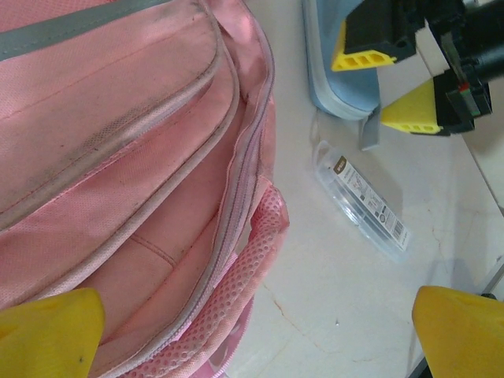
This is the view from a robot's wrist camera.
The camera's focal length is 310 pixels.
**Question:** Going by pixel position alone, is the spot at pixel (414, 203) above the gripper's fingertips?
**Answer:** Yep.

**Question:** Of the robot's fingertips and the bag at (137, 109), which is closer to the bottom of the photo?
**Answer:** The robot's fingertips.

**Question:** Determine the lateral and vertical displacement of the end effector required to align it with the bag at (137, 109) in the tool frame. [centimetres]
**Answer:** Left: 5.4 centimetres; up: 4.4 centimetres.

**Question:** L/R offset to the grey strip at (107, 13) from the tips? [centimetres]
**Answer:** Left: 7.0 centimetres.

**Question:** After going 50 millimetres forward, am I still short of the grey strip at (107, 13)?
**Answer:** Yep.

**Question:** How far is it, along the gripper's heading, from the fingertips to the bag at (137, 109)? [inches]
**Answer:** 2.8 inches.

